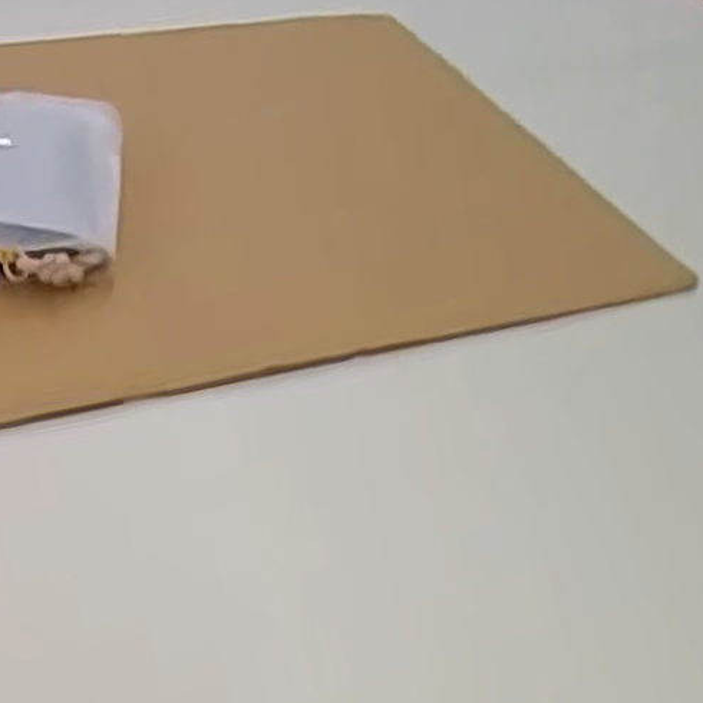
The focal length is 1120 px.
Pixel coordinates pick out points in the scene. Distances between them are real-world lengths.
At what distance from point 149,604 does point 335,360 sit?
0.406ft

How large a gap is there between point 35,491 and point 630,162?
0.511m

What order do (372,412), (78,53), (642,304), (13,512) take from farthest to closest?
(78,53), (642,304), (372,412), (13,512)

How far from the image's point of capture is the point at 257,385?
0.464 metres

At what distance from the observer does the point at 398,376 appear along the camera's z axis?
478mm

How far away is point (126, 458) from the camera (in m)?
0.444

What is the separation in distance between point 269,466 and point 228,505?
0.022 meters

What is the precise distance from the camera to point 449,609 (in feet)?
1.528

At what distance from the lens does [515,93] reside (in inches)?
32.28

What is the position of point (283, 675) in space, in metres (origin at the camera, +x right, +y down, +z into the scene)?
(-0.027, 0.129, 0.449)

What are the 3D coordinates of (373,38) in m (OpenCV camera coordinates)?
(0.015, -0.208, 0.739)

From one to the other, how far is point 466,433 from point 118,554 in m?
0.152

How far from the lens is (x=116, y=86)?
0.671 metres

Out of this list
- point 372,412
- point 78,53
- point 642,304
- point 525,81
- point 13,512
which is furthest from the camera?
point 525,81

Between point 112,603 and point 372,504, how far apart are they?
0.111m

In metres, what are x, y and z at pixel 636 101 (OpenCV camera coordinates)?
(0.205, -0.180, 0.800)

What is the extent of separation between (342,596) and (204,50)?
40.7 centimetres

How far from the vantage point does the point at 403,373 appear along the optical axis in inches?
18.85

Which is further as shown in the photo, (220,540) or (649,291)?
(649,291)

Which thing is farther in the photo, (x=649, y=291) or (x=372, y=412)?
(x=649, y=291)

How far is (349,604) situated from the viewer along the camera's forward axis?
1.506ft

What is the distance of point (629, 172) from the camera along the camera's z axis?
30.86 inches
